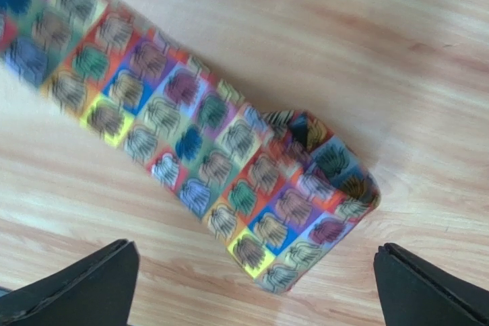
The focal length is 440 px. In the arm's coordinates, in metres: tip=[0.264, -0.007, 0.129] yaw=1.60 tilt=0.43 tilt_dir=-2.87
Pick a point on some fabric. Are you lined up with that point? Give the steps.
Fabric: at (274, 184)
Where the gripper would land: (274, 156)
Error right in the picture ≈ 0.001 m
Error up in the picture ≈ -0.015 m
Picture right, in the arm's axes = (cos(yaw), sin(yaw)) = (cos(1.60), sin(1.60)) = (-0.029, 1.000)
Picture up, in the arm's axes = (-sin(yaw), cos(yaw)) = (-1.000, -0.029)
Move = error right × picture right + error up × picture up = 0.001 × (-0.029, 1.000) + (-0.015) × (-1.000, -0.029) = (0.015, 0.001) m
Target = tip + move = (0.264, -0.007) + (0.015, 0.001) = (0.279, -0.006) m
Length of the move = √(0.015² + 0.001²) = 0.015 m
Lined up (within 0.02 m)? 0.015 < 0.02, so yes
